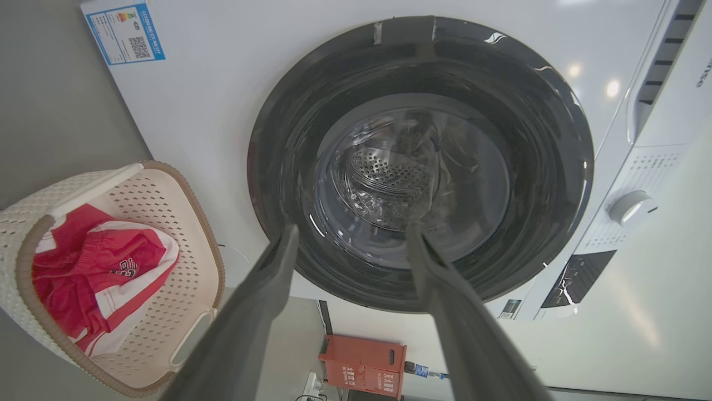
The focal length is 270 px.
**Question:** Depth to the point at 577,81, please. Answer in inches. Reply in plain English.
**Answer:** Roughly 11.3 inches from the viewpoint.

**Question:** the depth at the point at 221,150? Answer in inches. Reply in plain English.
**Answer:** Looks like 17.0 inches.

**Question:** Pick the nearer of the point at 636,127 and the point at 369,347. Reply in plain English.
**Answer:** The point at 636,127 is the nearer one.

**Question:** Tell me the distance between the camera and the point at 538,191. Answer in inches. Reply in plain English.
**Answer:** Approximately 14.0 inches.

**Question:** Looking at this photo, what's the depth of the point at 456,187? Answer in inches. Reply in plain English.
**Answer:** It's about 17.1 inches away.

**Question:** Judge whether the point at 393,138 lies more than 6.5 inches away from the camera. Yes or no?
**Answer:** Yes.

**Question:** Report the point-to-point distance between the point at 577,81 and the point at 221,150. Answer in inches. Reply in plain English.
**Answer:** My estimate is 19.0 inches.

